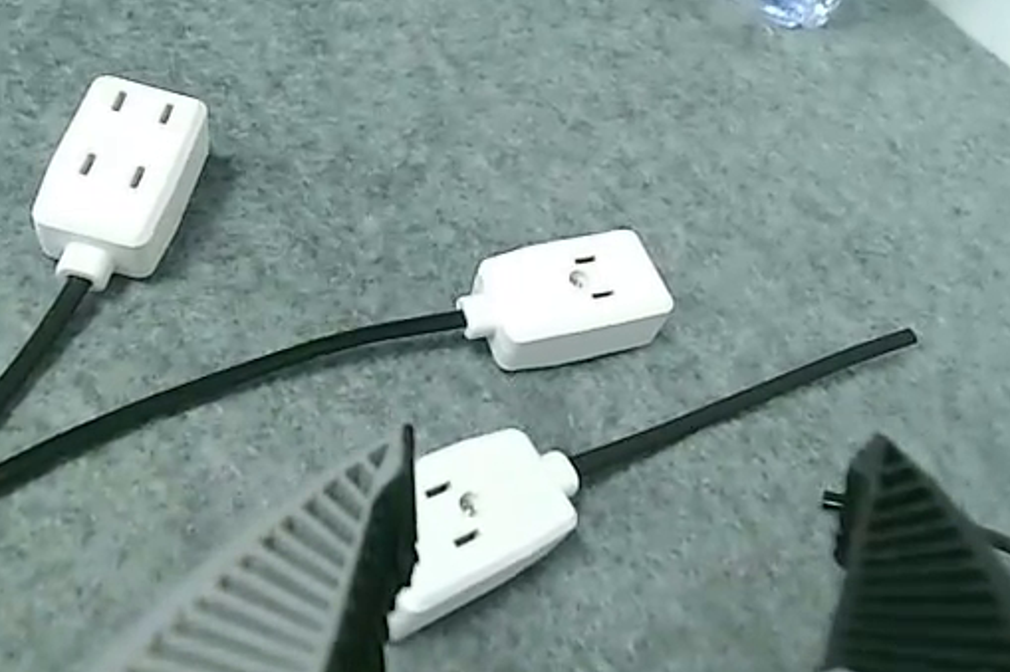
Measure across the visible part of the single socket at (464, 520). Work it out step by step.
True size ~ 3.1 cm
Endpoints: (428, 455), (500, 585)
Size in the image = sqrt((500 - 428)**2 + (585 - 455)**2) = 149 px
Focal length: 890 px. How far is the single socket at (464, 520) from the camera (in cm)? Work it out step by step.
Distance from the camera = focal length * true size / size in the image = 890 * 3.1 / 149 = 18.5 cm
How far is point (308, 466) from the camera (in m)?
0.21
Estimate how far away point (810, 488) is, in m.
0.24
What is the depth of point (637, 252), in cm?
24.8
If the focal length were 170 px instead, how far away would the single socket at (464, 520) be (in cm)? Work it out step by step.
Distance from the camera = focal length * true size / size in the image = 170 * 3.1 / 149 = 3.5 cm
